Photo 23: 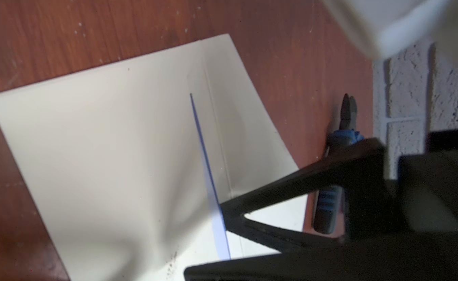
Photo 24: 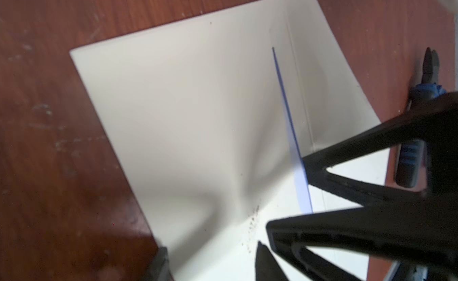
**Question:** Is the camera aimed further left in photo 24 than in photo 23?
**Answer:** yes

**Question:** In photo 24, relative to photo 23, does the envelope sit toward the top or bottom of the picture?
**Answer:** top

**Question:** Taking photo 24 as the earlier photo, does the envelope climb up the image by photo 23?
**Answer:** no

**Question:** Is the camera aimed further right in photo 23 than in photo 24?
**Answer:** yes

